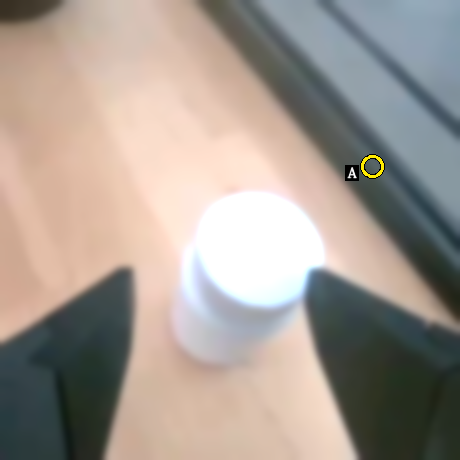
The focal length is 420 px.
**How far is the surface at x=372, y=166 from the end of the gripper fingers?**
13.4 centimetres

